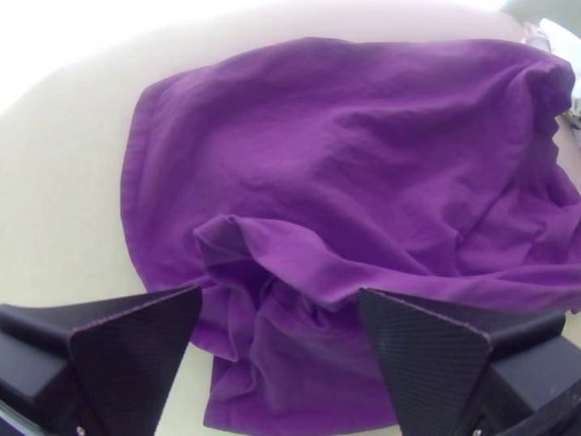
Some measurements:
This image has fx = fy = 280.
Depth of pixel x=298, y=211 from the viewer, in millimeters? Answer: That's 169mm.
What's the depth to pixel x=453, y=31, in millimeters? Answer: Looks like 291mm.
Report the depth value at pixel x=336, y=170. [millimeters] Answer: That's 175mm.
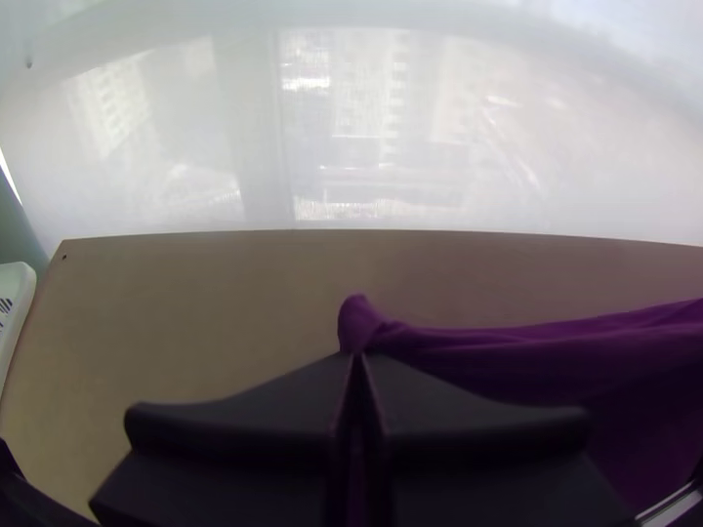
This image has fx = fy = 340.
Depth of pixel x=571, y=159 from the viewer, in millimeters? Answer: That's 469mm.
What's the depth to pixel x=336, y=315, in millimeters? Answer: Looks like 227mm.
Report the depth value at pixel x=178, y=18. [millimeters] Answer: That's 303mm.
